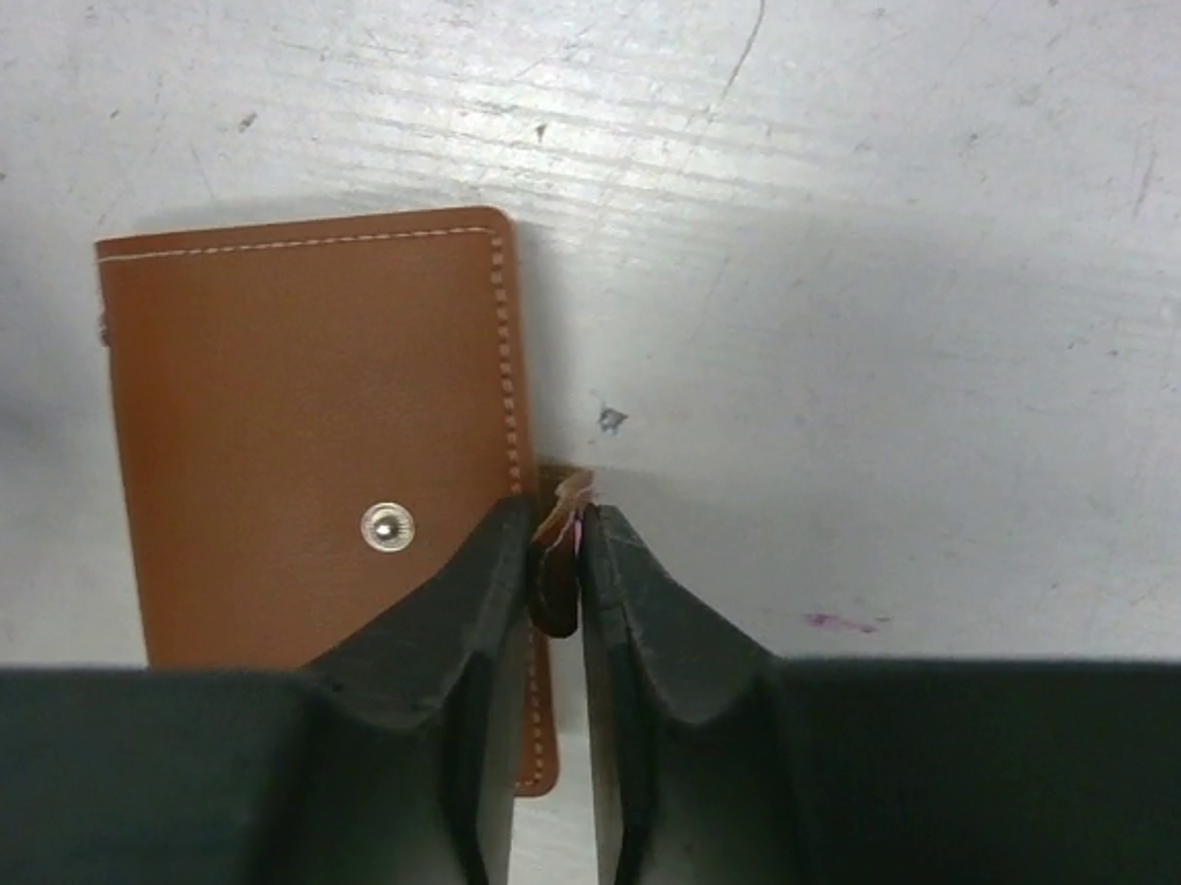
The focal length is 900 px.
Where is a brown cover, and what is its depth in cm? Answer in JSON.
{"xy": [315, 356], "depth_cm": 15.2}
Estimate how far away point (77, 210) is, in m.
0.170
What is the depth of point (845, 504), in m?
0.159
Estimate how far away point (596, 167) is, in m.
0.155
